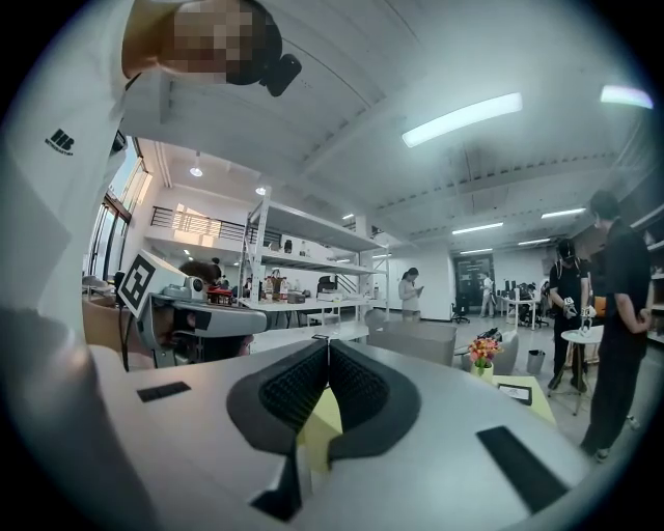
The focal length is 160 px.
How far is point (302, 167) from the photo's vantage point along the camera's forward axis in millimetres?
2064

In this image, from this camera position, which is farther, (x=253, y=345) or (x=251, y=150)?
(x=251, y=150)

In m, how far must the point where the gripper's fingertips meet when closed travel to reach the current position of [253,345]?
1.406

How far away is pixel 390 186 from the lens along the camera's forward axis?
2554 millimetres

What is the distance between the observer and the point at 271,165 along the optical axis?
75.87 inches

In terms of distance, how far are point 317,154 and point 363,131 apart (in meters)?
0.697

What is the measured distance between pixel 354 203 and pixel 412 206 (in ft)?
3.829

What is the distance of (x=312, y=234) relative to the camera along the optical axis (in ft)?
6.768

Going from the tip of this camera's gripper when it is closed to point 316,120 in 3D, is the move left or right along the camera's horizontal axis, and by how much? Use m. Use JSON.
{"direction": "left", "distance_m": 0.139}

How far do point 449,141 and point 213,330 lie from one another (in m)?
2.623

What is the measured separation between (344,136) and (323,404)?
214.1 centimetres

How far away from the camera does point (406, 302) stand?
2.513m

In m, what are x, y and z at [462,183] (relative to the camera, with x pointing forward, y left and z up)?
(2.051, -2.301, 1.388)

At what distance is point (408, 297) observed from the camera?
2.483 meters

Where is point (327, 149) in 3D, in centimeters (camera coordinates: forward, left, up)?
(164.5, 2.9, 136.6)

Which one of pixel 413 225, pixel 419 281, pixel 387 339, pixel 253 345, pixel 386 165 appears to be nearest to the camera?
pixel 387 339

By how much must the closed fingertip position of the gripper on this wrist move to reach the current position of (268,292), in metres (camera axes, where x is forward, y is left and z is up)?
(1.106, 0.496, -0.194)

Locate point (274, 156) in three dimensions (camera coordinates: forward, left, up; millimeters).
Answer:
(1924, 797, 1539)

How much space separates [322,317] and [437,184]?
9.810 ft

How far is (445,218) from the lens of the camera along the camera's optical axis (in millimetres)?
3386

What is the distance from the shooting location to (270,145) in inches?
69.65

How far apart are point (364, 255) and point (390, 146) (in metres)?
1.843

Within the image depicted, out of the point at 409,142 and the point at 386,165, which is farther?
the point at 386,165

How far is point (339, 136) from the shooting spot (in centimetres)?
148.9

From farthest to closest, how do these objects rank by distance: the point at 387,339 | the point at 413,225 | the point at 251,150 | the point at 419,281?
the point at 419,281 > the point at 413,225 > the point at 251,150 > the point at 387,339

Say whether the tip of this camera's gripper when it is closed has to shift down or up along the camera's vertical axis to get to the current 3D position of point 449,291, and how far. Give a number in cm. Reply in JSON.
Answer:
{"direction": "down", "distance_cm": 97.0}
